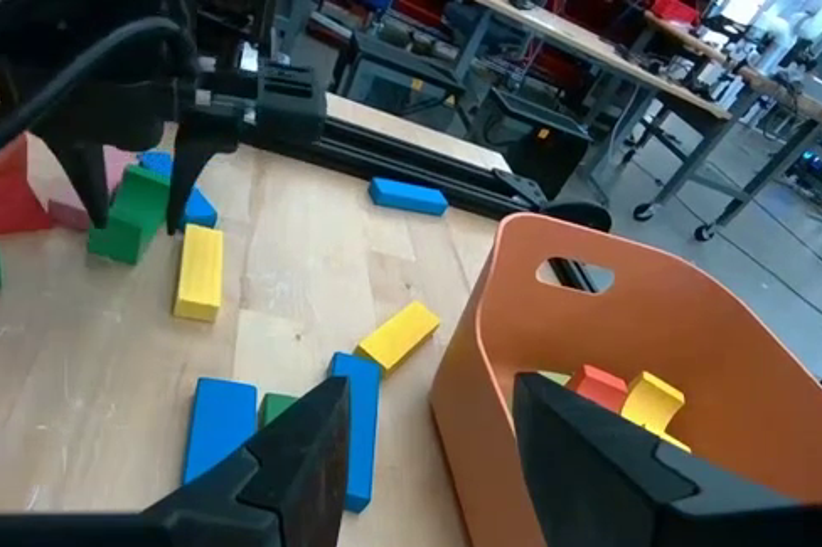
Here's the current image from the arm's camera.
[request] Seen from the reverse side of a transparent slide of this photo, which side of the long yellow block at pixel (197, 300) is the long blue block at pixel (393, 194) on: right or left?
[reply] Left
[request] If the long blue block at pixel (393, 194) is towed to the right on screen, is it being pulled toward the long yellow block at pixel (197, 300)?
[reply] No
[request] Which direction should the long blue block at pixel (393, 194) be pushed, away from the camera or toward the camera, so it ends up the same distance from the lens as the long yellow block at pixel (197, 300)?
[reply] Toward the camera
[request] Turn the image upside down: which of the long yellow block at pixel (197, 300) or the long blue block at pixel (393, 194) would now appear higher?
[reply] The long yellow block
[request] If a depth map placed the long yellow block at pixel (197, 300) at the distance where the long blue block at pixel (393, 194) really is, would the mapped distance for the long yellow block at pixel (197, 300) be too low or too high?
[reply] Too high
